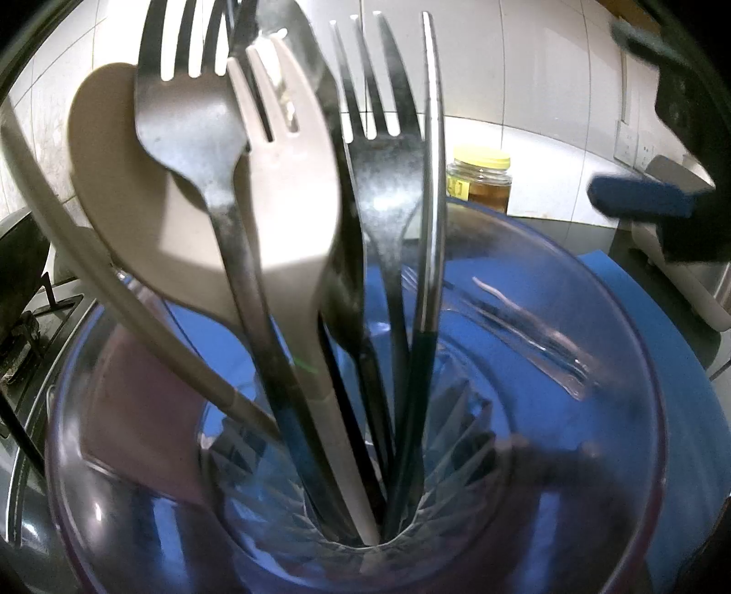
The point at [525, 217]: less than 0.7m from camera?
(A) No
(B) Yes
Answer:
B
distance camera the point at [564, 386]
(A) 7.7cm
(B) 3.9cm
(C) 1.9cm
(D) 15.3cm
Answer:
D
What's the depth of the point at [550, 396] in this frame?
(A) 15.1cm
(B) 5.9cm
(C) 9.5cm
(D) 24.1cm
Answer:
A
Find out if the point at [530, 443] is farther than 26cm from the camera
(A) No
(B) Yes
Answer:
A
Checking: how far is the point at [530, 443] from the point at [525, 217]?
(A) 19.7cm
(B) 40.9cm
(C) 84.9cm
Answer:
B
